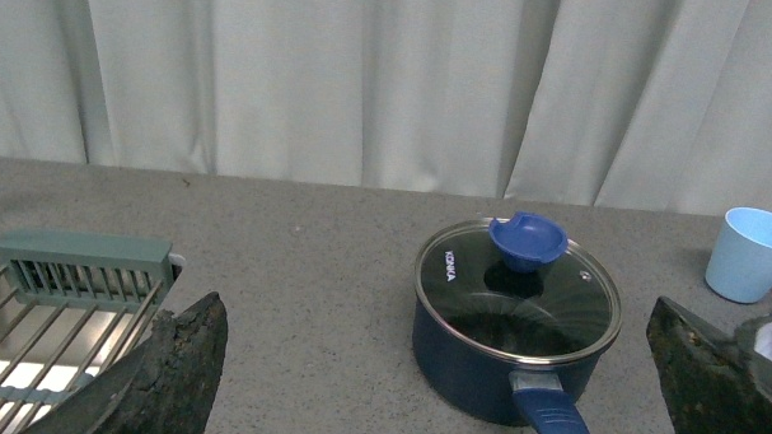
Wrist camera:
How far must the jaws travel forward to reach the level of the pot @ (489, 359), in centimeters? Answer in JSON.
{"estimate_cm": 18.2}

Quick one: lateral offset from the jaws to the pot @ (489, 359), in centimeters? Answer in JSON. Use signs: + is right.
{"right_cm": 6.3}

